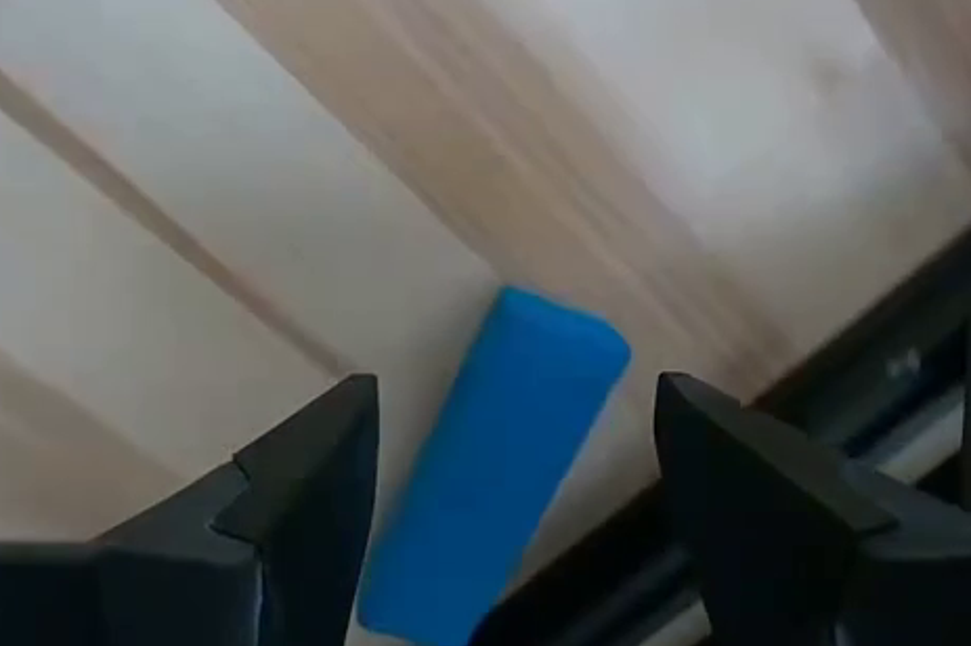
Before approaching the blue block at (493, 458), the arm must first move 0 centimetres to the left and 3 centimetres down.
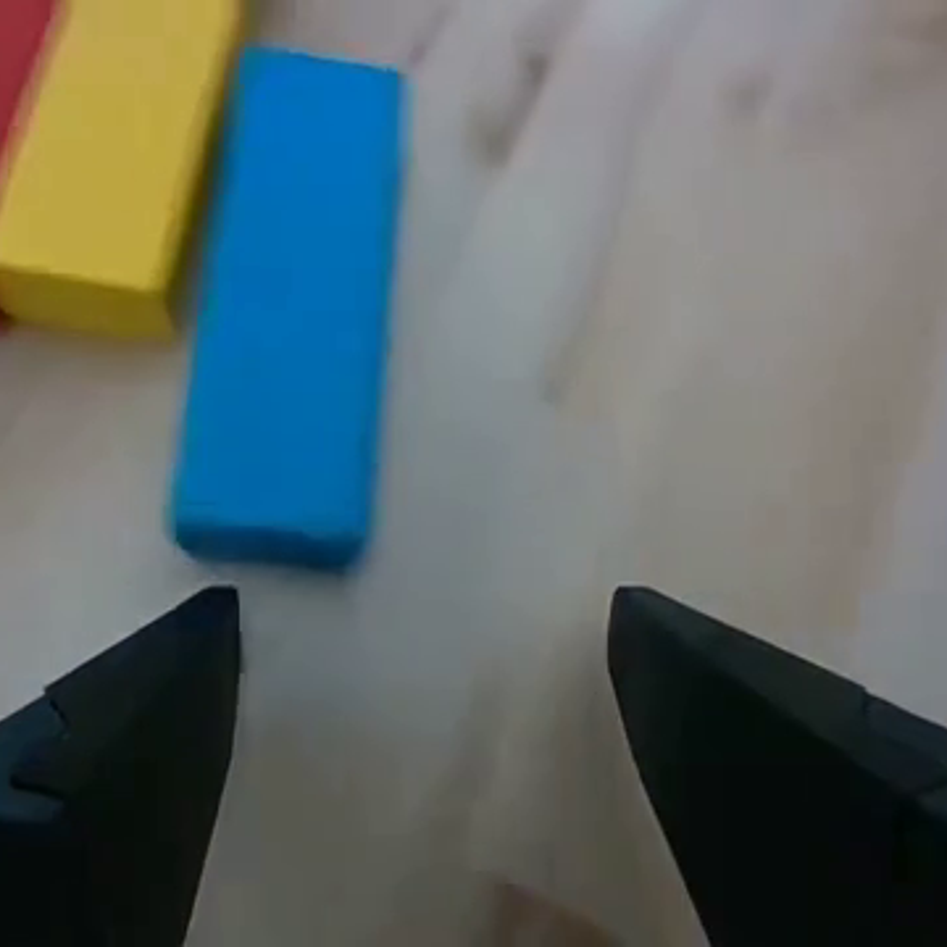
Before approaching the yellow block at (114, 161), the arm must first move 4 centimetres to the left and 6 centimetres up.
